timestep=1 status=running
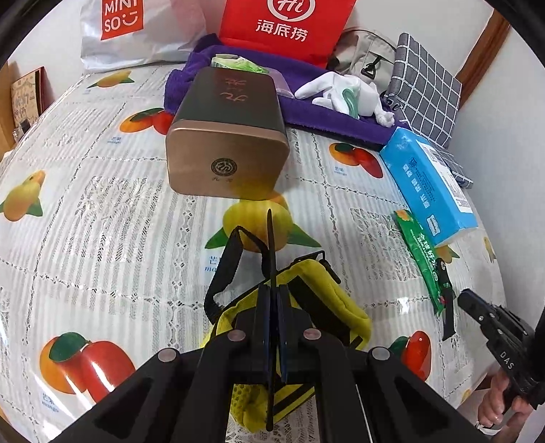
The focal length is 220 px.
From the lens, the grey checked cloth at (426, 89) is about 34.0 centimetres away.
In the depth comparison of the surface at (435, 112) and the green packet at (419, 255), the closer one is the green packet at (419, 255).
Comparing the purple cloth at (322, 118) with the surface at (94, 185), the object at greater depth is the purple cloth at (322, 118).
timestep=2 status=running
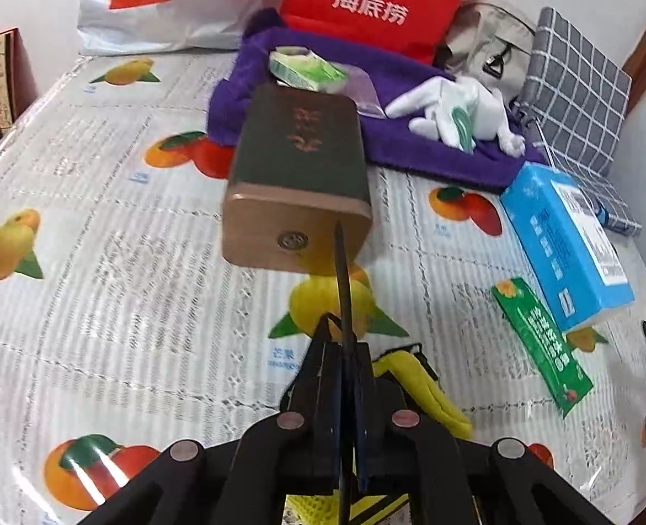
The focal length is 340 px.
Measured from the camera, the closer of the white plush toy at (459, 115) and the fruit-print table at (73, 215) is the fruit-print table.
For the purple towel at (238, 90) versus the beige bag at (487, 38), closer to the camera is the purple towel.
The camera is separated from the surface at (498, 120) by 33.8 centimetres.
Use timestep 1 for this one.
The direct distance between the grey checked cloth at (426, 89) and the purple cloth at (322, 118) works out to 34.8 centimetres.
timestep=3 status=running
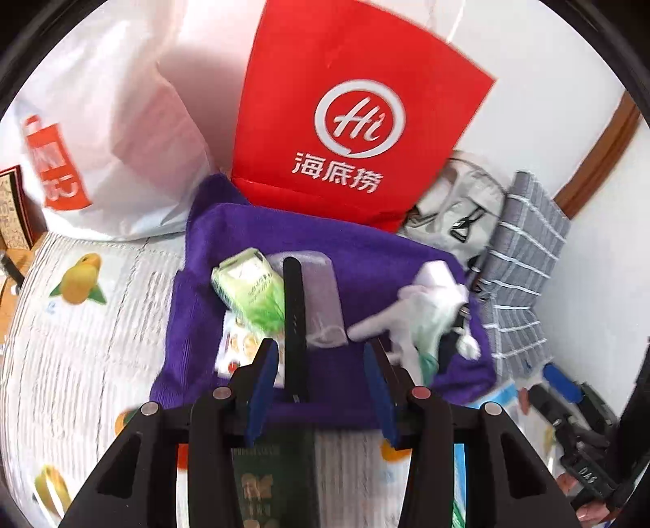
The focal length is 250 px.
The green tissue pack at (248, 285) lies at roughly 20.6 centimetres from the camera.
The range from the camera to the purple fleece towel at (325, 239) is 28.5 centimetres.
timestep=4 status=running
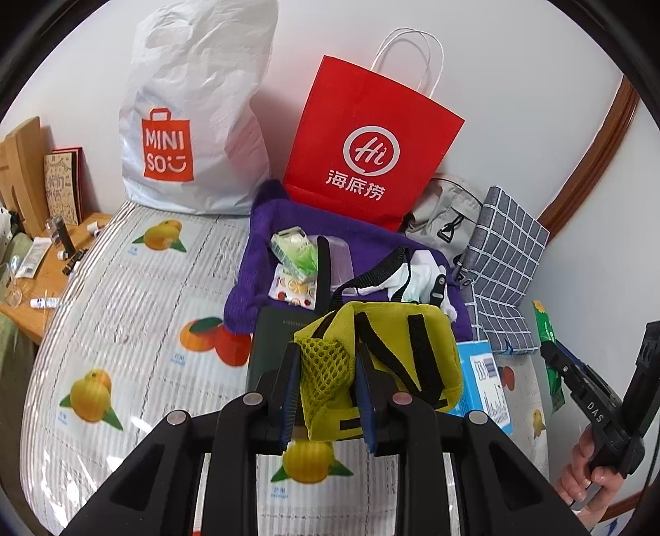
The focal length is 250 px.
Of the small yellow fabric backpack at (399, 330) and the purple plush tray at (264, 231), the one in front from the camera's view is the small yellow fabric backpack.
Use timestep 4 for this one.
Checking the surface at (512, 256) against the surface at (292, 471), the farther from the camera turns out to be the surface at (512, 256).
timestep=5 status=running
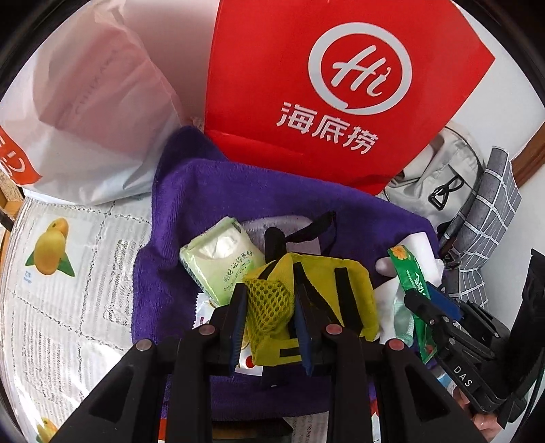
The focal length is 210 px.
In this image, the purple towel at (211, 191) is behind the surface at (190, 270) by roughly 3.8 centimetres.
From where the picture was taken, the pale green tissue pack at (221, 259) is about 14.6 centimetres away.
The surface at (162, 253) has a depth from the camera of 13.4 centimetres.
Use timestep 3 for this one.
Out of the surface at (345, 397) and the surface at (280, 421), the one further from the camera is the surface at (345, 397).
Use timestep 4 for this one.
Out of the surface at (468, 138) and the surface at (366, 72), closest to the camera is the surface at (366, 72).
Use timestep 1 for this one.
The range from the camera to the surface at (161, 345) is 10.3 centimetres.
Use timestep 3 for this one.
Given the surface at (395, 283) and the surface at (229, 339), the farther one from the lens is the surface at (395, 283).
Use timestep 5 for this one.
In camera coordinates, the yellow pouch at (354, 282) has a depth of 15.4 centimetres.
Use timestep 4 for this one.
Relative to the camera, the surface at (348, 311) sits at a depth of 13.0 centimetres.
